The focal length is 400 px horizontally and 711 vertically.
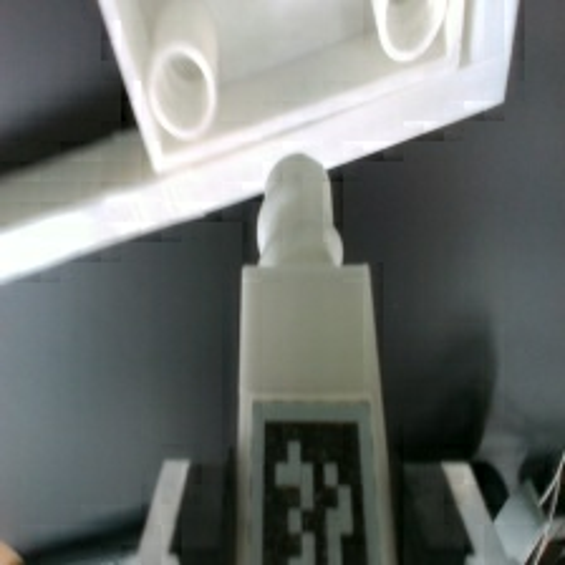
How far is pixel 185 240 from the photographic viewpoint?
28.8 centimetres

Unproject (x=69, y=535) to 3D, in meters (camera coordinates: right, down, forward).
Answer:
(-0.268, 0.179, 0.492)

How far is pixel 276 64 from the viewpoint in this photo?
0.226 metres

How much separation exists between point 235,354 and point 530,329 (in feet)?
0.899

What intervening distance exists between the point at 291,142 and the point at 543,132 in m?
0.180

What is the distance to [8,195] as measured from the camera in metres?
0.245

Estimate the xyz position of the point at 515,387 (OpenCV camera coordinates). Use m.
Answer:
(0.240, 0.064, 0.418)

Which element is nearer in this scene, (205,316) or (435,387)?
(205,316)

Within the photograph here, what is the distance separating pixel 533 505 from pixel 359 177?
0.950 feet

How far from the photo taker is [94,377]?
351 millimetres

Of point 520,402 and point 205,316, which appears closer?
point 205,316

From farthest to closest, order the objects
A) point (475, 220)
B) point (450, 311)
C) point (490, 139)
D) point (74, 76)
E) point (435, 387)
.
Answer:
point (435, 387) > point (450, 311) > point (475, 220) > point (490, 139) > point (74, 76)

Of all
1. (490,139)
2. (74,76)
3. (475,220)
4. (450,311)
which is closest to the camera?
(74,76)

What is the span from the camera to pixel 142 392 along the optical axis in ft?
1.202

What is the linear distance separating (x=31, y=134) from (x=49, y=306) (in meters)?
0.097

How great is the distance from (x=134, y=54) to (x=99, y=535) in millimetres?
419

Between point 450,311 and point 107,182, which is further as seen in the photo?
point 450,311

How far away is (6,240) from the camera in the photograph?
235 mm

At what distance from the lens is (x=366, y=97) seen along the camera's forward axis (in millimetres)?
212

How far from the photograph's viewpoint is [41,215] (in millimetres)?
233

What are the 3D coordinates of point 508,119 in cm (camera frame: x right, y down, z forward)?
(14.6, -5.9, 26.4)

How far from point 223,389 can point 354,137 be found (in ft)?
0.687

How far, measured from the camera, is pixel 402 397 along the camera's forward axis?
1.336ft
